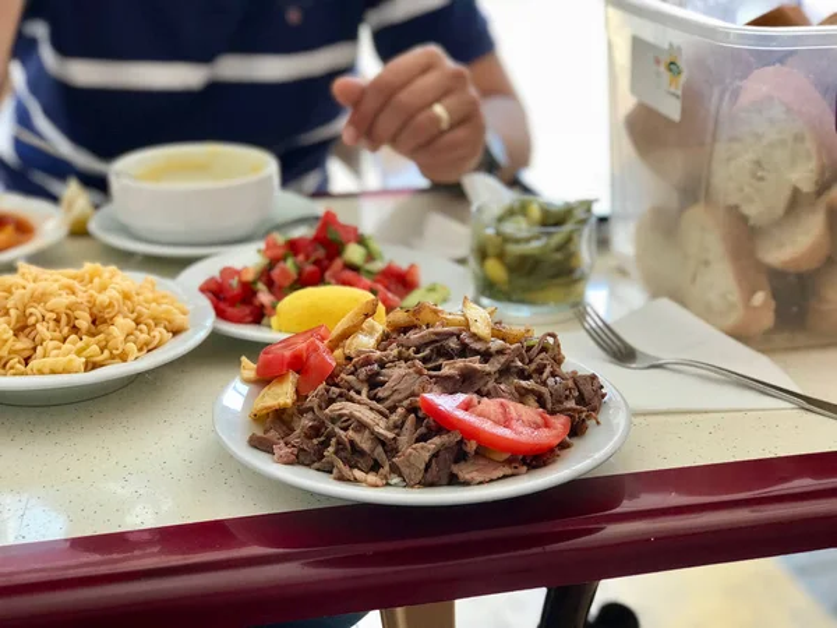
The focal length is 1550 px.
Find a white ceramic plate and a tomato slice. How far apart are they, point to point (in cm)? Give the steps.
White ceramic plate: pixel (423, 497), depth ≈ 72.7 cm
Tomato slice: pixel (498, 423), depth ≈ 76.4 cm
Difference in the image plane ≈ 4.9 cm
Depth difference = 76.4 - 72.7 = 3.7 cm
Total distance = √(difference in the image plane² + depth difference²) = √(4.9² + 3.7²) = 6.1 cm
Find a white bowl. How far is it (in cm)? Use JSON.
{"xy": [194, 191], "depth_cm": 110.3}
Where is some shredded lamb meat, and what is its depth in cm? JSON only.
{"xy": [394, 416], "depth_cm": 77.5}
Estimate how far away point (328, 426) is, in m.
0.777
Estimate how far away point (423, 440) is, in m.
0.766
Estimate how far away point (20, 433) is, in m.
0.851
